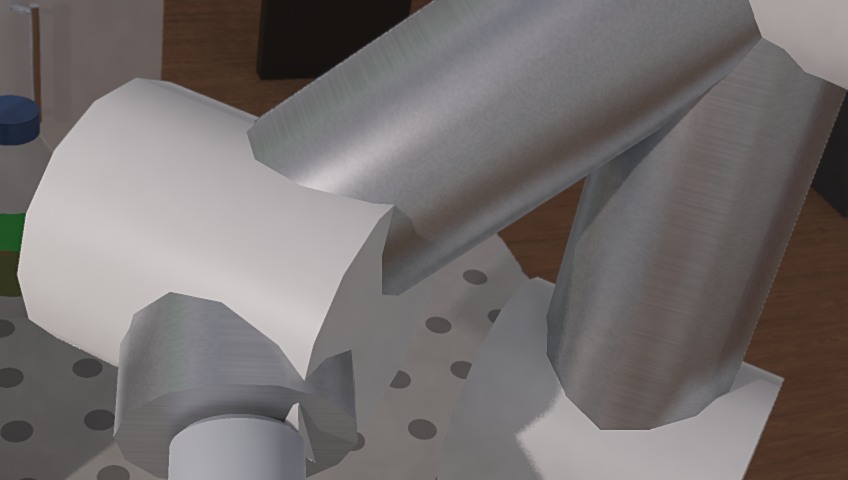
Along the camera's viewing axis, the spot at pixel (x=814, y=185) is 103.6 in out.
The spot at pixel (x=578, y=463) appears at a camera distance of 19.9 in.
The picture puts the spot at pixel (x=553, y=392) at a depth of 20.2 in.
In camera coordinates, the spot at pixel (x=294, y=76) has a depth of 105.7 in.
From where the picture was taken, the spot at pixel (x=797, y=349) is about 85.9 in away.
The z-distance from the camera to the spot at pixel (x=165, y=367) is 16.0 in.
